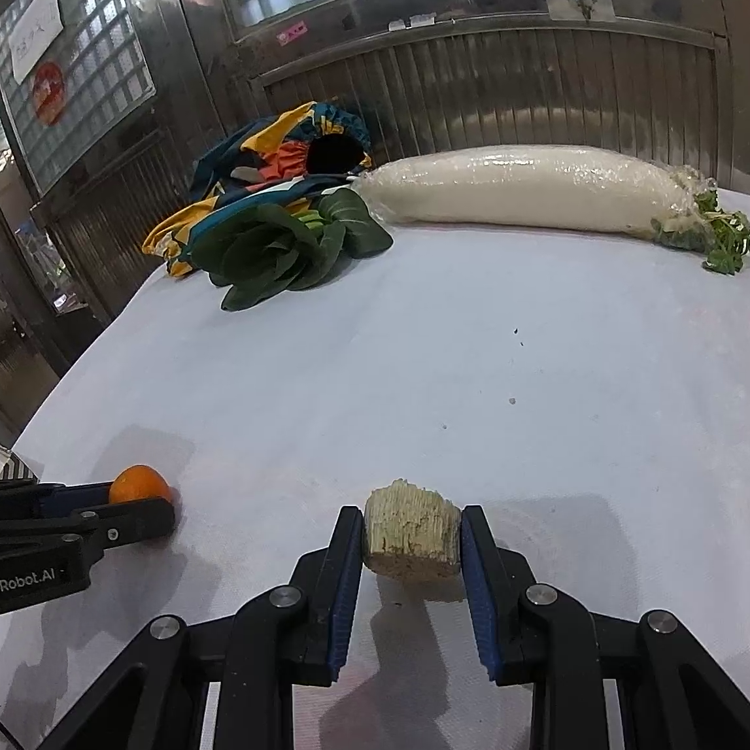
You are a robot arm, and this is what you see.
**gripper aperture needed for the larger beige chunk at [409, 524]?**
2.7 centimetres

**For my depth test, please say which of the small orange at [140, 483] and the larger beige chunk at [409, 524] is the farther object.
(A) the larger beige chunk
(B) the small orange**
B

